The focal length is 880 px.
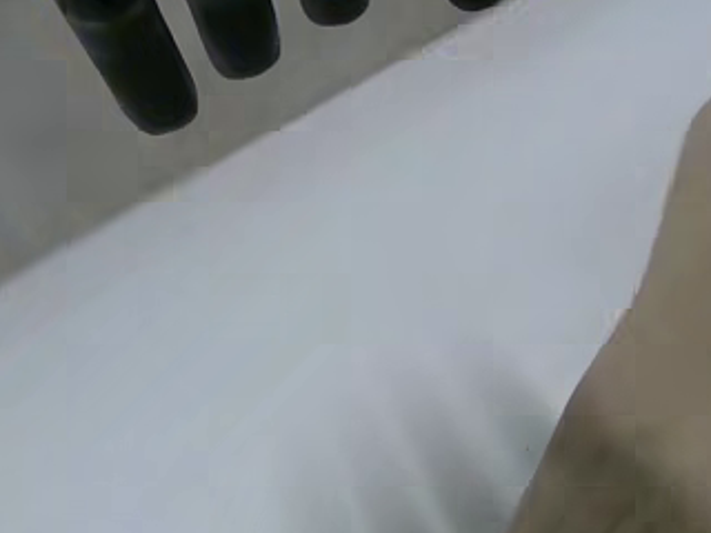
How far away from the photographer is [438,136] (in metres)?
0.562

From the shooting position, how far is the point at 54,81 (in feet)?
2.400

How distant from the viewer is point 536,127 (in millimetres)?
495

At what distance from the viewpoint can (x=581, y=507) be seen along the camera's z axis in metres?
0.243

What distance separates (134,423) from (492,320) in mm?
186

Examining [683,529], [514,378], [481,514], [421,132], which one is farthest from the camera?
[421,132]

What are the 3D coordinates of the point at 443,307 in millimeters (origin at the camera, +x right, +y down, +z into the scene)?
(39, 18, 379)

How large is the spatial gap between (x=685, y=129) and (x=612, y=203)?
0.202ft

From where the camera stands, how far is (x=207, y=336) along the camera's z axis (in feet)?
1.561

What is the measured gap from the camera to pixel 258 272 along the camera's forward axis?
1.693 feet

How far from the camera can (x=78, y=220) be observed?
773 millimetres

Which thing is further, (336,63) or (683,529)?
(336,63)

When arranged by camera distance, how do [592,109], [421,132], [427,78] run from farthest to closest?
[427,78] > [421,132] > [592,109]

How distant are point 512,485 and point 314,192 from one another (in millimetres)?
346

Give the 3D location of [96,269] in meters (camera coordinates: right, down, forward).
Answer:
(-0.187, 0.004, 0.678)

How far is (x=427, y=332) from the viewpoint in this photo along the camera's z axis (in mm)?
368

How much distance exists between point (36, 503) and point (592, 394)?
0.265m

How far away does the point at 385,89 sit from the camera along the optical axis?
71.6cm

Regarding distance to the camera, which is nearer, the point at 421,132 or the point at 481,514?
the point at 481,514

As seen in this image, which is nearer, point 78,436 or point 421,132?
point 78,436

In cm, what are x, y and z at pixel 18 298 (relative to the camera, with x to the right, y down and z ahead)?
(-25.2, 2.6, 71.1)

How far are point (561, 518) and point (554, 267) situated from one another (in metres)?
0.140

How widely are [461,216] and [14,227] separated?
1.506 ft
